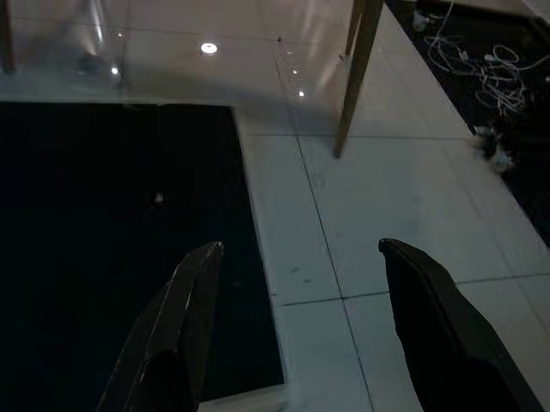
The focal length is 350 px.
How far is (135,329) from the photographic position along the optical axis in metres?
0.075

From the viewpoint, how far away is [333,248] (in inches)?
36.27

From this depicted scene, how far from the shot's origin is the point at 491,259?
0.998 meters

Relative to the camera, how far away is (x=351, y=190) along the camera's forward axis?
1.043 m

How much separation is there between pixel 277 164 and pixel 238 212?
0.213m

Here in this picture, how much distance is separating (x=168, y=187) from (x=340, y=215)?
1.563 ft

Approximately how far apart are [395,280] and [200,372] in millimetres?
58

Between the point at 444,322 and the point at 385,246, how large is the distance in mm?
36

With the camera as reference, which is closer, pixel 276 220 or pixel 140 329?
pixel 140 329

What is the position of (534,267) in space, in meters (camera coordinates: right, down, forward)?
(0.760, 0.196, 1.013)

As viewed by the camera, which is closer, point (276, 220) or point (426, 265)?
point (426, 265)

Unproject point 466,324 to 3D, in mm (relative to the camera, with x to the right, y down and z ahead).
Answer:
(40, 26, 72)

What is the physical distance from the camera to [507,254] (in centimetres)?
102.1

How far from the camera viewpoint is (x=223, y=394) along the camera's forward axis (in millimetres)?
682

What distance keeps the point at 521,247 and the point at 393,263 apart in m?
1.190

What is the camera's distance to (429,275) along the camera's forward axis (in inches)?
3.37

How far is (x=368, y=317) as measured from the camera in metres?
0.840

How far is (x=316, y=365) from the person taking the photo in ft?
2.467

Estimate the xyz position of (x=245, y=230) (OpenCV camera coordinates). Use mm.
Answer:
(-73, 77, 894)

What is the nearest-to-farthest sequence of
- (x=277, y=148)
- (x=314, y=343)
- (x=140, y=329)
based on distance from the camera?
(x=140, y=329) < (x=314, y=343) < (x=277, y=148)

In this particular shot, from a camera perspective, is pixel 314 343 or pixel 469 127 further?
pixel 469 127

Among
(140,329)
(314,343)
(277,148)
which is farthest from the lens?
(277,148)

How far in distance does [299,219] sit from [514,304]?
0.617m
